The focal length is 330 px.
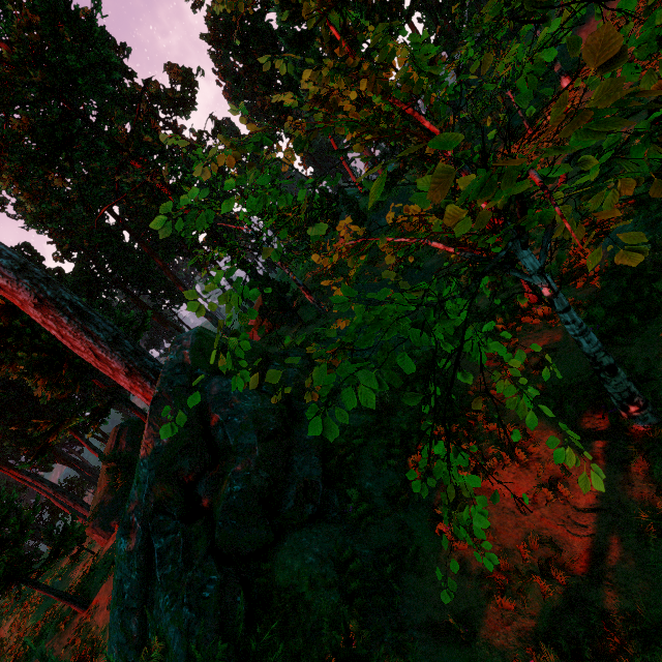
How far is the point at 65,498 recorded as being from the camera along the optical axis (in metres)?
26.6

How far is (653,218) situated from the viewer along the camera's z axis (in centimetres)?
759

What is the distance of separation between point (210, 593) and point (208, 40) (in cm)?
4308

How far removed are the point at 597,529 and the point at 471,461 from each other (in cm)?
212

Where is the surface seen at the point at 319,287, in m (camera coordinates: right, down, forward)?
(-0.94, -3.49, 26.27)

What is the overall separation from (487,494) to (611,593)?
212cm

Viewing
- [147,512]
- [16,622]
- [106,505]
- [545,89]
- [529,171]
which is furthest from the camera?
[16,622]

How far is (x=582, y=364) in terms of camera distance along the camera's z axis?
21.5 feet

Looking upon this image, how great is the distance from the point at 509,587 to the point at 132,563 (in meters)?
7.72

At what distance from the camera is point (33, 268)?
11203 mm

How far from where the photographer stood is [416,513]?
263 inches

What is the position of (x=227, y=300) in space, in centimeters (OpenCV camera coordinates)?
(-69, -20, 221)

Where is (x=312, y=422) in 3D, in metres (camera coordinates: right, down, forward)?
(-0.14, 0.69, 2.50)

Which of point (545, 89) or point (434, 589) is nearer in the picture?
point (545, 89)

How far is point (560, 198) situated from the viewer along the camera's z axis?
3.02 meters

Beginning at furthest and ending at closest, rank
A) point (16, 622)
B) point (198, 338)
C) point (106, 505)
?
point (16, 622), point (106, 505), point (198, 338)

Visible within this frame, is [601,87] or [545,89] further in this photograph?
[545,89]

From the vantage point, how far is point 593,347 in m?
4.54

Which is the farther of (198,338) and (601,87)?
(198,338)

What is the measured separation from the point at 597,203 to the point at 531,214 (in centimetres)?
69

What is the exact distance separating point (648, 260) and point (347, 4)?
7707 mm

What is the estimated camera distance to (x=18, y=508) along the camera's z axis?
14.1 m

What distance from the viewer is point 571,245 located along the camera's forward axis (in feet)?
35.9
